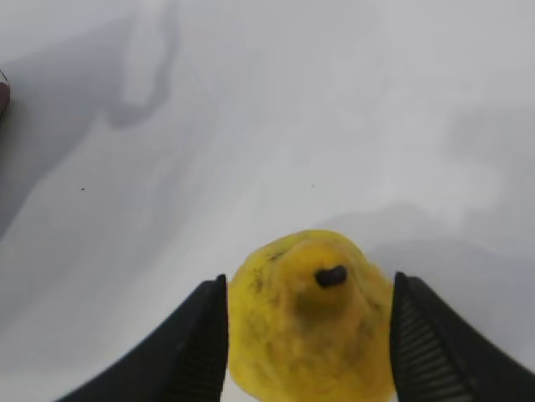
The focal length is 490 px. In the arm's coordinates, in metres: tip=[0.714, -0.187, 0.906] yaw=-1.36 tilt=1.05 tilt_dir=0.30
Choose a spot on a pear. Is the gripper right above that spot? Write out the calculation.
Pear: at (311, 334)
Spot straight below the gripper: (321, 356)
Error right in the image ≈ -0.002 m
Error up in the image ≈ 0.005 m
Image right, in the arm's axes = (cos(yaw), sin(yaw)) = (cos(-1.36), sin(-1.36)) = (0.209, -0.978)
Image up, in the arm's axes = (-sin(yaw), cos(yaw)) = (0.978, 0.209)
Move = error right * image right + error up * image up = -0.002 * (0.209, -0.978) + 0.005 * (0.978, 0.209) = (0.004, 0.003) m
Target = tip + move = (0.714, -0.187) + (0.004, 0.003) = (0.718, -0.184) m
Distance to move = sqrt(0.004^2 + 0.003^2) = 0.005 m
Lined up (within 0.02 m)? 0.005 < 0.02, so yes
